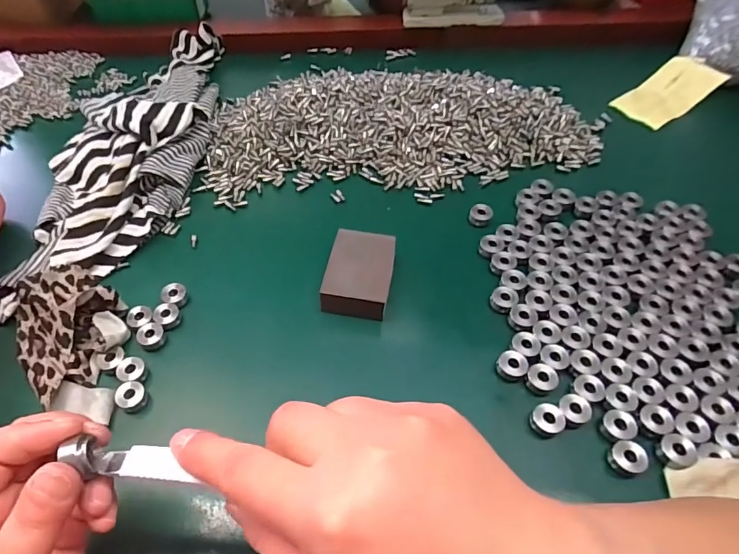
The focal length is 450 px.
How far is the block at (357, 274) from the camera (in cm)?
36.5
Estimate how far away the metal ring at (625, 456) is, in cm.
27.8
